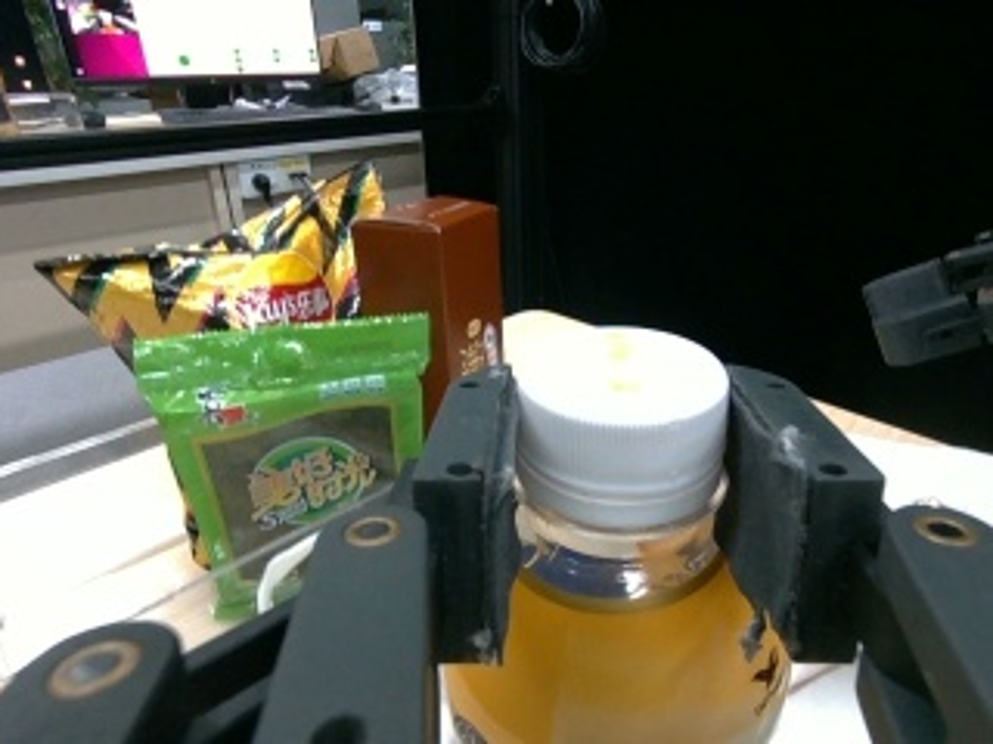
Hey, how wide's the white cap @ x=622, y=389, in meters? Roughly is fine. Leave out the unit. 0.03
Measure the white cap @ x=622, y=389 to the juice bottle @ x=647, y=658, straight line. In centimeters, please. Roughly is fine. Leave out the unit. 3
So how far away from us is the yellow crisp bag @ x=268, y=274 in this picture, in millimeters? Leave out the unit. 316
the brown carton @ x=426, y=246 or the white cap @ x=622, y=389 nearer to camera white cap
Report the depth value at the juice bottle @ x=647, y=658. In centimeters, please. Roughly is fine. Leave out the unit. 8
